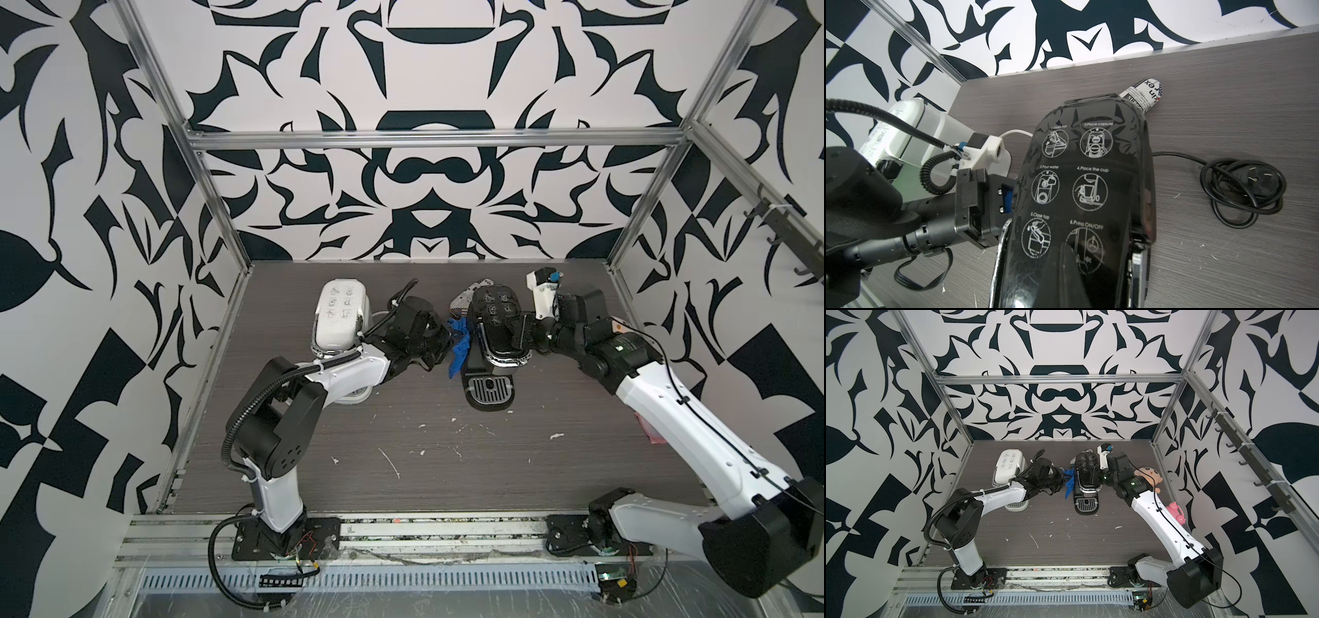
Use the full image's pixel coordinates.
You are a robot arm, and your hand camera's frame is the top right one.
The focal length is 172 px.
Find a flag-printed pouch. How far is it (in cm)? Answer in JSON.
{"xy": [1145, 93], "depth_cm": 33.9}
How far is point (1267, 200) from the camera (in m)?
0.234
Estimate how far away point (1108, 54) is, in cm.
49.0
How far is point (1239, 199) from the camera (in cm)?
25.3
